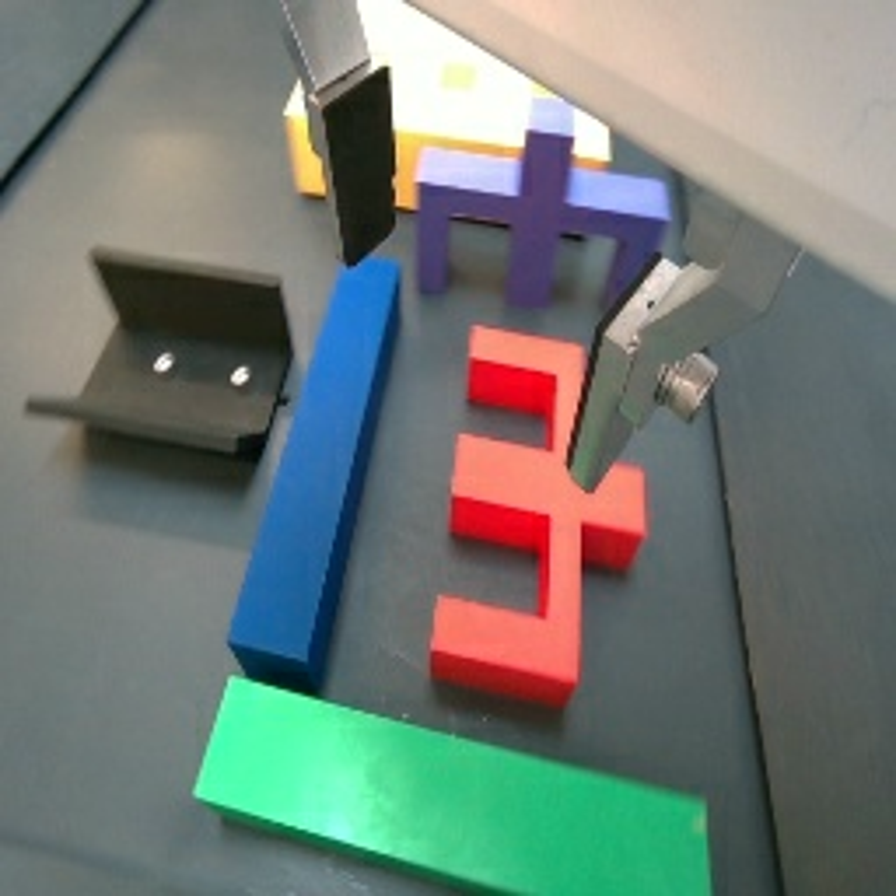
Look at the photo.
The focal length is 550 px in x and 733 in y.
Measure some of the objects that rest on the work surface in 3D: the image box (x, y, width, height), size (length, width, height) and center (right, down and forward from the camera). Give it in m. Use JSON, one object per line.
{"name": "red block", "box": [430, 329, 218, 378], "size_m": [0.156, 0.099, 0.031], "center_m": [0.052, 0.024, 0.302]}
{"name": "black metal bracket", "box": [28, 248, 266, 207], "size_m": [0.120, 0.086, 0.048], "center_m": [-0.165, -0.035, 0.321]}

